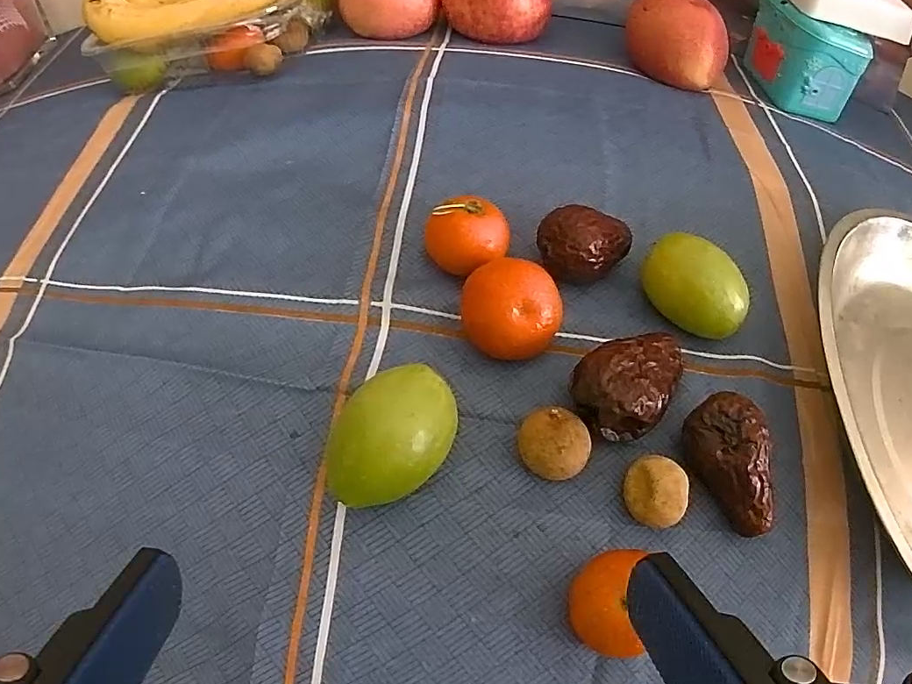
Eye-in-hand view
Operator: Looking at the picture, what's the actual width of the large green fruit @ (x=392, y=432) in inches?
Robot: 1.4
Operator: i need the depth for the large green fruit @ (x=392, y=432)
Use inches.
Robot: 6.6
Operator: What is the longest measurement of the large green fruit @ (x=392, y=432) in inches?
Robot: 2.1
Operator: Could you estimate how far the teal box @ (x=801, y=60) is from the camera in inches?
Robot: 9.4
